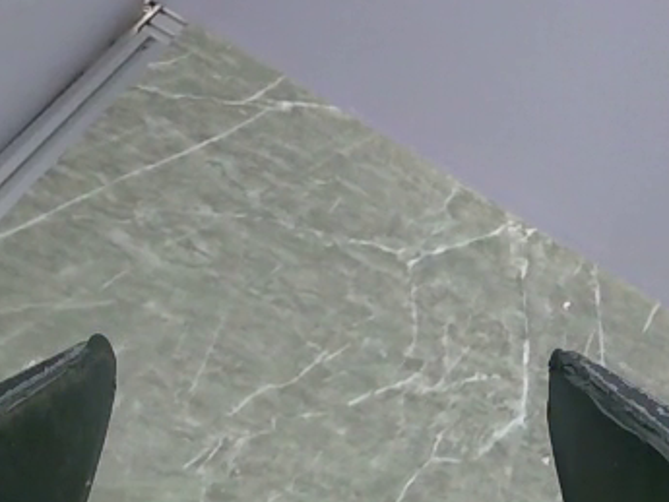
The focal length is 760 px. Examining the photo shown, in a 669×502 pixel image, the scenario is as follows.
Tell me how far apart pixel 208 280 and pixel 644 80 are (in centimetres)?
45.5

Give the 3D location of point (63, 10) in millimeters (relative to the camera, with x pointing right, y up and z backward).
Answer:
(-224, 199, -638)

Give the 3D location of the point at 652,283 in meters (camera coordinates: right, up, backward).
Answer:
(0.373, -0.039, -0.876)

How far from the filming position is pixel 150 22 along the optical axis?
0.819 m

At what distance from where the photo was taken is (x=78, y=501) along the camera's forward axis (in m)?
0.133

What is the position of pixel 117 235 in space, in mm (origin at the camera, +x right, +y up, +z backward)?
(-178, 12, -628)

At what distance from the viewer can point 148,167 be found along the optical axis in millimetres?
684

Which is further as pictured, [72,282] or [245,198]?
[245,198]

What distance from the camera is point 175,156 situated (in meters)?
0.705

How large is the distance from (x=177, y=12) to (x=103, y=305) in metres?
0.390

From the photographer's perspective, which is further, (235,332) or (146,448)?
(235,332)

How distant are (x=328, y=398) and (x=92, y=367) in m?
0.495

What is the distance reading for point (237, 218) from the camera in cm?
69.4

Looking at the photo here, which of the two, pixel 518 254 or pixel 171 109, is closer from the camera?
pixel 171 109

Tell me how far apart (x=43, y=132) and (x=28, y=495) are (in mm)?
609

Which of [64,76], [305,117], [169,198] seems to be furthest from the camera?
[305,117]

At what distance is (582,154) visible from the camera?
79.7 cm

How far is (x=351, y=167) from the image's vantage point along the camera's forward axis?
0.800m

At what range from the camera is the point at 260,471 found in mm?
558

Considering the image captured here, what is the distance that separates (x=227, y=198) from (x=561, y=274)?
1.270 feet

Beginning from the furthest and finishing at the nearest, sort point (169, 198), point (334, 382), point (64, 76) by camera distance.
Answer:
1. point (64, 76)
2. point (169, 198)
3. point (334, 382)

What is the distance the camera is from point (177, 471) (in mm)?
533

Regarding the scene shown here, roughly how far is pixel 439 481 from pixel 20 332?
1.133ft
